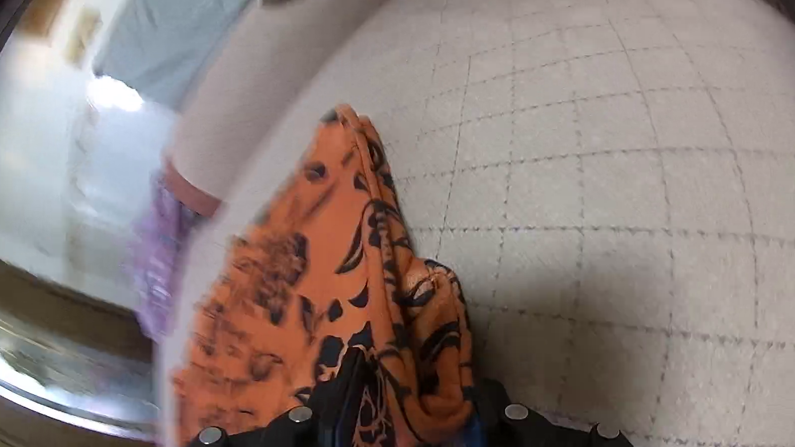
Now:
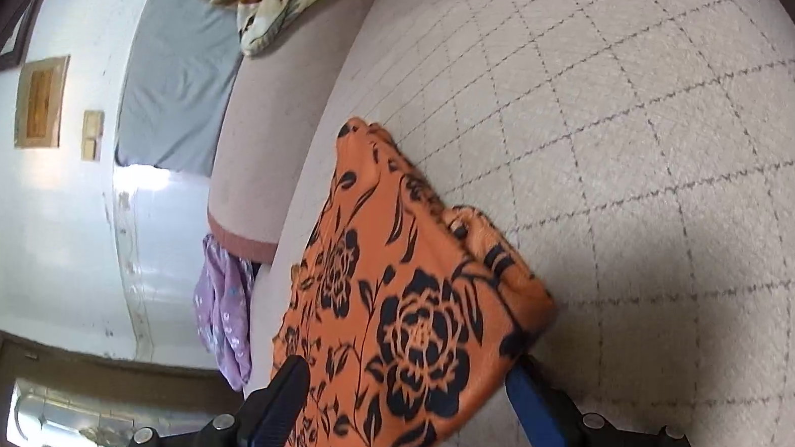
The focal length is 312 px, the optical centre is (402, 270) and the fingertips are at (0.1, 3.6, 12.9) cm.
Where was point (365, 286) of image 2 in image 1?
[306, 305]
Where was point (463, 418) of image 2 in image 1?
out of view
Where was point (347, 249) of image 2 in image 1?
[294, 254]
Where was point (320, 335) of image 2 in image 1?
[246, 328]
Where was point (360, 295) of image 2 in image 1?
[299, 313]
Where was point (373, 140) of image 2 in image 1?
[356, 140]
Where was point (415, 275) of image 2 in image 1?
[365, 327]
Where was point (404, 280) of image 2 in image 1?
[352, 326]
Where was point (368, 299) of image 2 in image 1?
[307, 322]
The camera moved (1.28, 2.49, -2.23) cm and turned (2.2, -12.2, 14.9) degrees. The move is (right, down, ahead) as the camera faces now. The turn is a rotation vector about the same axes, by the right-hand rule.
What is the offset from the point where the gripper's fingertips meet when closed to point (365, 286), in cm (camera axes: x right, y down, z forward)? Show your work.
Match in image 1: (306, 305)
Lens distortion: small
Corrected for the turn = (306, 305) rotated by (-2.2, 12.2, -14.9) degrees = (387, 330)
Parallax in y = 330 - 286 = 44 px
Pixels from centre = 330 - 270 = 60 px
Depth = (focal length × move down - pixels from centre × move ahead) / parallax = (312 × 2.49 - 60 × (-2.23)) / 44 = (776.88 - (-133.8)) / 44 = 910.68 / 44 = 20.7 cm
Right of the camera = (x - centre x) × depth / focal length = (365 - 402) × 20.7 / 312 = -2.5 cm
Down from the camera = (y - centre y) × depth / focal length = (286 - 270) × 20.7 / 312 = 1.1 cm
From the fingertips = (right, down, depth) - fingertips = (-2.5, 1.1, 20.7) - (0.1, 3.6, 12.9) = (-2.6, -2.5, 7.8) cm
Between the fingers? no
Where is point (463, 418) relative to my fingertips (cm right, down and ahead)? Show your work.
Match in image 1: out of view, so can't triangulate
Depth by eye ≈ 12.3 cm
Right of the camera ≈ 2.6 cm
Down from the camera ≈ 6.4 cm
From the fingertips = (right, down, depth) - fingertips = (2.6, 6.4, 12.3) - (0.1, 3.6, 12.9) = (2.5, 2.8, -0.6) cm
Between the fingers? no
